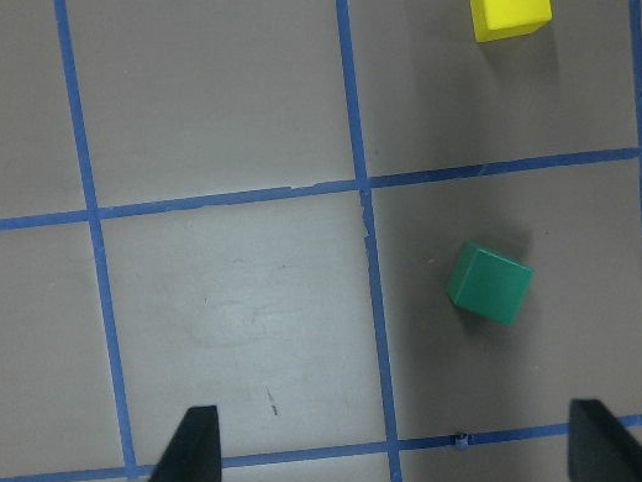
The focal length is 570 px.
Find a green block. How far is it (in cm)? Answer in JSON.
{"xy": [488, 284], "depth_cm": 45.8}
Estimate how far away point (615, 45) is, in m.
0.49
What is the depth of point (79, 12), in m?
0.50
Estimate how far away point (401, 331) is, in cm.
51.6
